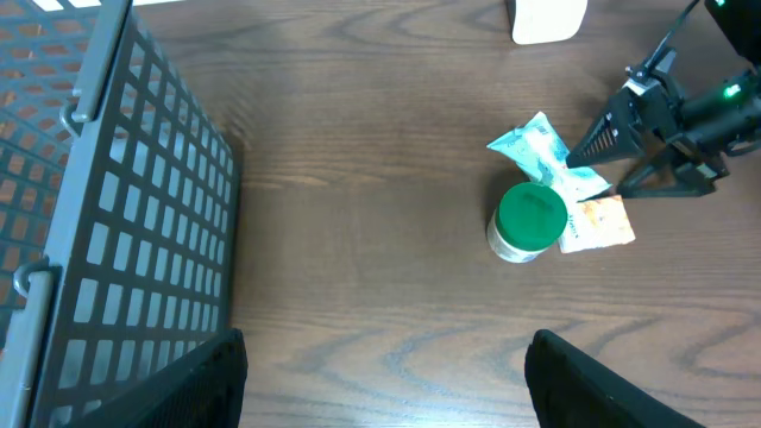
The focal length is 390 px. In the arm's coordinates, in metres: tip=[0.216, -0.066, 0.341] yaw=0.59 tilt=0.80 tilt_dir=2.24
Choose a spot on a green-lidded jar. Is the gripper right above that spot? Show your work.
Green-lidded jar: pixel (529, 219)
Where the gripper would land: (407, 352)
Offset right in the image ≈ 0.120 m
Offset up in the image ≈ 0.121 m
Image right, in the arm's axes = (cos(yaw), sin(yaw)) = (cos(0.59), sin(0.59)) = (0.831, 0.556)
Image up, in the arm's axes = (-sin(yaw), cos(yaw)) = (-0.556, 0.831)
Move = offset right · image right + offset up · image up = 0.120 · (0.831, 0.556) + 0.121 · (-0.556, 0.831) = (0.032, 0.167) m
New position = tip + move = (0.216, -0.066) + (0.032, 0.167) = (0.248, 0.101) m
Distance to move = √(0.032² + 0.167²) = 0.170 m
Lined up (within 0.02 m)? 0.170 ≥ 0.02, so no
